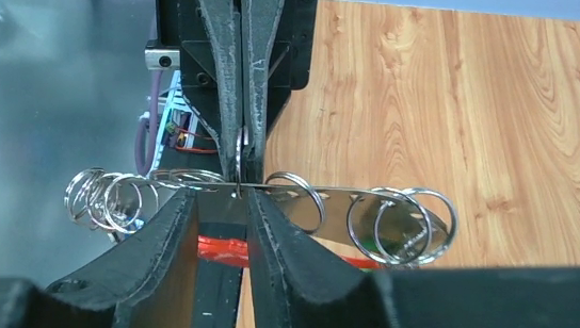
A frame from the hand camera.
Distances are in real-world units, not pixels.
Euclidean distance the point at x=165, y=257 to the point at x=125, y=109: 53.6 cm
the point at x=125, y=109 behind the point at x=302, y=68 (depth): 36.8 cm
deeper object, the point at x=128, y=168 vs the point at x=135, y=25: the point at x=135, y=25
the point at x=128, y=168 distance from the point at x=195, y=55: 38.3 cm
measured depth of the point at x=421, y=134: 60.4 cm
